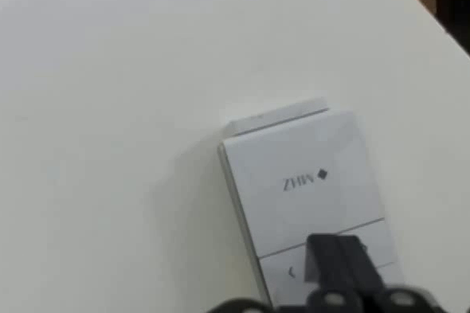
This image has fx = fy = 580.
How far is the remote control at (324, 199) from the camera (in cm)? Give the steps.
Real size ≈ 4.4 cm
Edge pixels: (240, 223), (377, 184)
Apparent size = √((377 − 240)² + (223 − 184)²) = 142 px
Depth = focal length × real size / apparent size = 580 × 4.4 / 142 = 18.0 cm
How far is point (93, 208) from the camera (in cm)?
18.0
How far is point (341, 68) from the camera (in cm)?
19.3
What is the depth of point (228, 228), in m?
0.186
